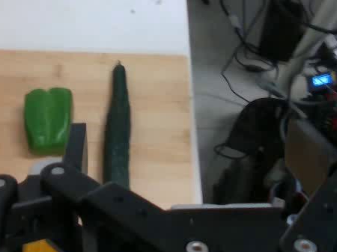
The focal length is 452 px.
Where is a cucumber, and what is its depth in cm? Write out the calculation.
Pixel: (117, 128)
Edges: (105, 125), (130, 126)
Size in the image = √((130 − 105)² + (126 − 125)²) = 25 px
Physical size ≈ 3.3 cm
Depth = focal length × physical size ÷ size in the image = 452 × 3.3 ÷ 25 = 59.7 cm
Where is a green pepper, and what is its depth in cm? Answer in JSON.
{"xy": [48, 119], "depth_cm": 55.4}
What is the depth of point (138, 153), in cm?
58.9
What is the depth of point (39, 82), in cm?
64.5
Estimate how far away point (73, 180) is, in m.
0.130
